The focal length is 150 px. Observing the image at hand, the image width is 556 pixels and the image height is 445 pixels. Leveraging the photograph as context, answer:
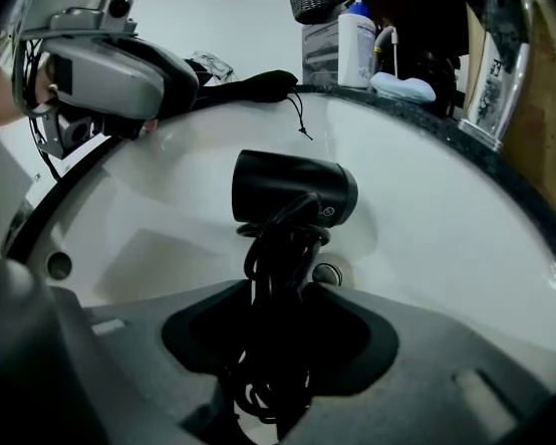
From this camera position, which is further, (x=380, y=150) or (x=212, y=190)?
(x=212, y=190)

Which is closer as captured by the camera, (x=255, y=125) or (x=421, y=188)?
(x=421, y=188)

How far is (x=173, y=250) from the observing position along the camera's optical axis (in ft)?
0.646

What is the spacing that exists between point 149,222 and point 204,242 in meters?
0.098

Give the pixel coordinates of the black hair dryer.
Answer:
(295,188)

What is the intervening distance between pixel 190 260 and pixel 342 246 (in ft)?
0.682

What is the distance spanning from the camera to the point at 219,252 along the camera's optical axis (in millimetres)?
202

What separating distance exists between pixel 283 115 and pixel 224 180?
0.445ft

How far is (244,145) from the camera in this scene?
0.694ft

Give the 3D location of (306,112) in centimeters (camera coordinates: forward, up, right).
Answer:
(20.5, 17.5, 4.5)

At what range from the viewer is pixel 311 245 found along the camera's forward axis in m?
0.109

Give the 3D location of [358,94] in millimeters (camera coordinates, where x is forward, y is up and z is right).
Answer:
(134, 151, 98)

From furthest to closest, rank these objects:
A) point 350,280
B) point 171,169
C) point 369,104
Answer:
point 171,169, point 350,280, point 369,104

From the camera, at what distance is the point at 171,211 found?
20.1cm

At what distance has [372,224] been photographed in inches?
6.73

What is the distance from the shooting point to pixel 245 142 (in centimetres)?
21.1

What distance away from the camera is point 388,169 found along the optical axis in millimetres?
134

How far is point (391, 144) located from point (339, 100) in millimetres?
115

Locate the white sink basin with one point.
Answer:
[446,205]
